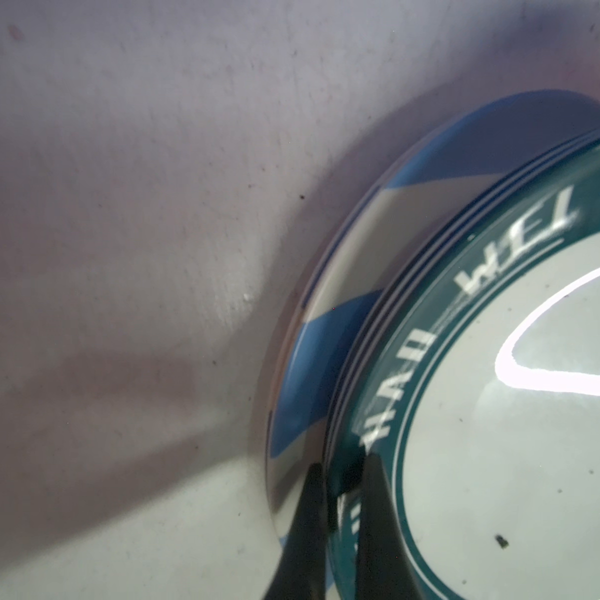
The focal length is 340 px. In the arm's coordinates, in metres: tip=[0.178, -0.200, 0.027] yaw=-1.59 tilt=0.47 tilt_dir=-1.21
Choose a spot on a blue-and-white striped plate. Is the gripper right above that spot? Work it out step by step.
Blue-and-white striped plate: at (306, 338)
Going straight down, the gripper lands at: (317, 489)
Gap right in the picture ≈ -0.001 m
Gap up in the picture ≈ 0.041 m
Picture right, in the arm's axes = (cos(yaw), sin(yaw)) = (cos(-1.59), sin(-1.59)) = (-0.019, -1.000)
Picture up, in the arm's axes = (-sin(yaw), cos(yaw)) = (1.000, -0.019)
Move = gap right × picture right + gap up × picture up = -0.001 × (-0.019, -1.000) + 0.041 × (1.000, -0.019) = (0.041, 0.000) m
Goal = tip + move = (0.178, -0.200) + (0.041, 0.000) = (0.219, -0.200) m
Length of the move = √(0.041² + 0.000²) = 0.041 m
Lined up (within 0.02 m)? 0.041 ≥ 0.02, so no
